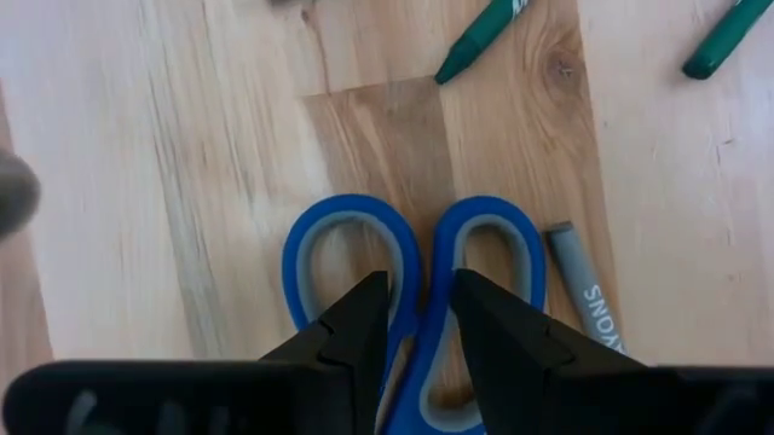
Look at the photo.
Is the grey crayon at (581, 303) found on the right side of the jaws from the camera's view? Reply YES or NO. YES
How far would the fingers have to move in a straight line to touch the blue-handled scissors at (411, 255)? Roughly 1.1 cm
